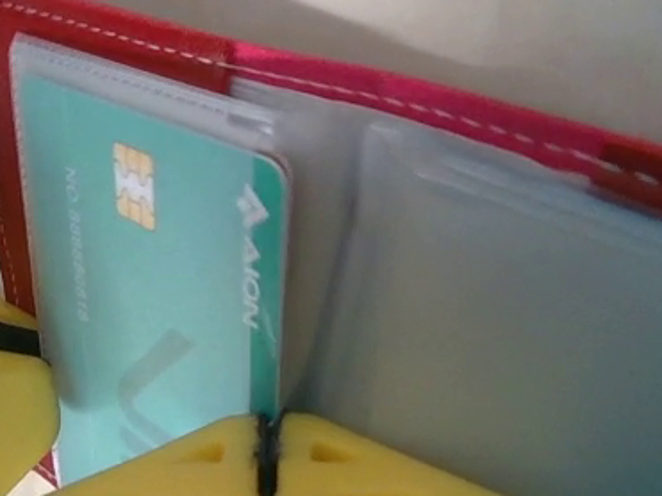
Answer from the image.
**Question:** Find the distance between the teal credit card at pixel 168,268 and the camera. Answer in inches. Digits only.
**Answer:** 3.7

**Question:** How far away from the viewer does the spot at 587,470 sit, in inches? Digits only.
**Answer:** 3.1

**Question:** i need the depth for the spot at 452,25
Answer in inches. Digits only.
**Answer:** 2.9

**Question:** 1.4 inches — is the spot at 122,90 closer than that to the camera?
**Answer:** no

**Question:** Could you check which is nearer to the camera, the spot at 186,311 or the spot at 45,373?
**Answer:** spot at 186,311

